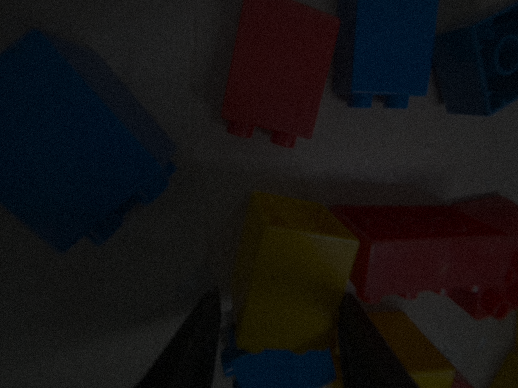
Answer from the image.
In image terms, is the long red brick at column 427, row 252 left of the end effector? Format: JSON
{"answer": false}
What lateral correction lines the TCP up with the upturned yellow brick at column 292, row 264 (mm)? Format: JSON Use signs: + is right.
{"right_mm": 4}
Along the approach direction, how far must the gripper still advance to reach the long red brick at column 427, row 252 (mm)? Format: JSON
{"answer_mm": 9}
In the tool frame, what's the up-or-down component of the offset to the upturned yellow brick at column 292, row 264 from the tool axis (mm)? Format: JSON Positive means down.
{"down_mm": -22}
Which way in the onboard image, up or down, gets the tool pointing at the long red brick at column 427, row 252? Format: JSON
{"answer": "up"}
